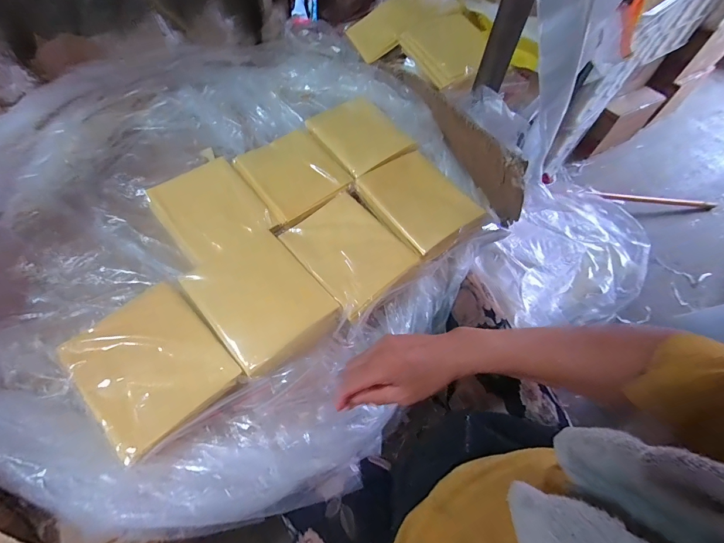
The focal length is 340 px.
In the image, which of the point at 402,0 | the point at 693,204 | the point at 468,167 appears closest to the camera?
the point at 468,167

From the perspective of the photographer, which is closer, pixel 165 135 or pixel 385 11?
pixel 165 135

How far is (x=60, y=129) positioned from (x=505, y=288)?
1.087 meters

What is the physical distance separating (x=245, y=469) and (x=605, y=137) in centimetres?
178.6

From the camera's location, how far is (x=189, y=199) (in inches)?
23.42

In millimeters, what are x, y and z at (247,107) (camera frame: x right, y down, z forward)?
(-247, -354, 715)

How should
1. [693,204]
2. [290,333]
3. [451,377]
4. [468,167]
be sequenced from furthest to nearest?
[693,204] > [468,167] > [290,333] > [451,377]

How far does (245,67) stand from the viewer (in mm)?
821

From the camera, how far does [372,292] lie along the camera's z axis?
524 millimetres

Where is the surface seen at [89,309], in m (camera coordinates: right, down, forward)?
(-0.418, 0.058, 0.515)

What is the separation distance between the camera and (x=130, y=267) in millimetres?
555

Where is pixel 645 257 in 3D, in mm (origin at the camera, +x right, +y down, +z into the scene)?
(809, -42, 964)

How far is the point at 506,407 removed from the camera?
513 mm

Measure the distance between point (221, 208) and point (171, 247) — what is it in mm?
110

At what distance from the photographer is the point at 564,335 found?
33.0 centimetres

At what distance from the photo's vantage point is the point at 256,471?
0.409 metres

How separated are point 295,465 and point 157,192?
503 millimetres

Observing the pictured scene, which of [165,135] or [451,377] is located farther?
[165,135]

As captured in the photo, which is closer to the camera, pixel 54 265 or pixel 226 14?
pixel 54 265

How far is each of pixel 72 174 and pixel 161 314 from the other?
384mm

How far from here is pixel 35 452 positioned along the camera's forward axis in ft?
1.222

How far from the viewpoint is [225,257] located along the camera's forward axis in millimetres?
545

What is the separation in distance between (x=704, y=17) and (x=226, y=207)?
1.778 metres
